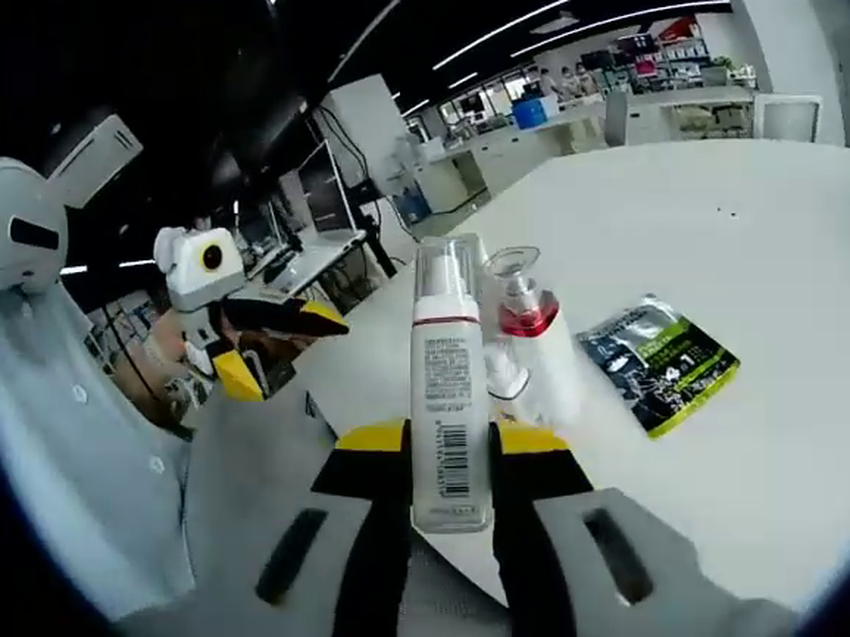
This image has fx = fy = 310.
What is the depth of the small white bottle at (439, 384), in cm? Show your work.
True span ≈ 2.7 cm
Edge pixels: (412, 385), (486, 384)
Span in the image = sqrt((486 - 412)^2 + (385 - 384)^2) = 74 px
Distance = focal length * true span / span in the image = 310 * 2.7 / 74 = 11.3 cm
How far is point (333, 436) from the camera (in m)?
0.37
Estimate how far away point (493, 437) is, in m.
0.10
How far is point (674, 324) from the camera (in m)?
0.27
